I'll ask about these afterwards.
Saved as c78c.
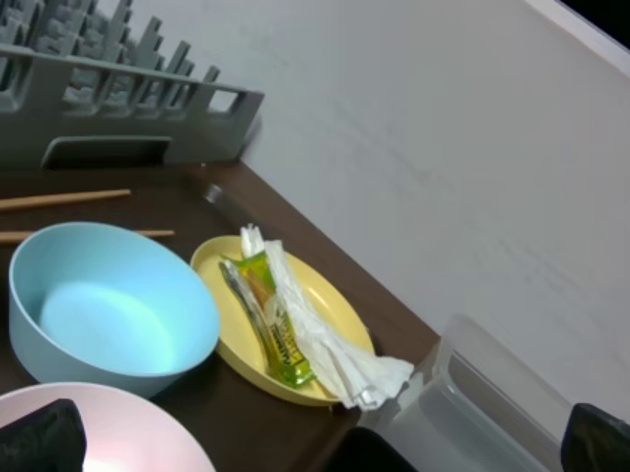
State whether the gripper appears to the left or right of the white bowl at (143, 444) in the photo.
Right

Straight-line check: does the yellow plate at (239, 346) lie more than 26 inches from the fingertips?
No

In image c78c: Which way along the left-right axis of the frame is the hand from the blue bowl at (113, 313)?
Right

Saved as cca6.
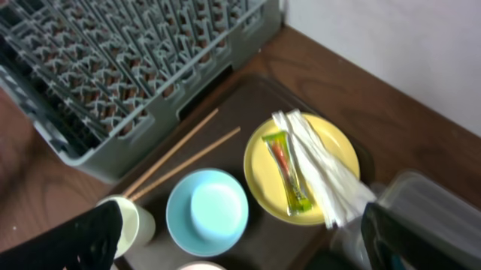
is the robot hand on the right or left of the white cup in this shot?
Right

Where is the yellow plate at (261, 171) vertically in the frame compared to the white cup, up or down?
Up

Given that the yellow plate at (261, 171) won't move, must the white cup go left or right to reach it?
Right

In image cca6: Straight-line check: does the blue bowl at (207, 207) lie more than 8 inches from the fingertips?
Yes

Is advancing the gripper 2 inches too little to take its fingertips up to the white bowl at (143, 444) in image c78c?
Yes

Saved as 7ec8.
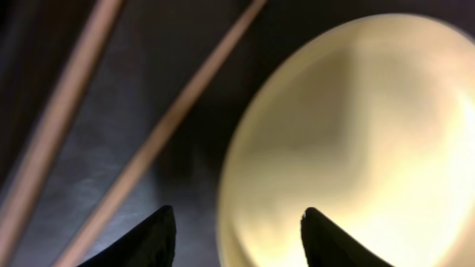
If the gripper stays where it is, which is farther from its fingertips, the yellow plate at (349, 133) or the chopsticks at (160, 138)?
The yellow plate

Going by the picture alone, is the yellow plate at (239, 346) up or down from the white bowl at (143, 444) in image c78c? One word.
Up

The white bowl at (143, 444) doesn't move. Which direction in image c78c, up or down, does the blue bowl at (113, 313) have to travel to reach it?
Down

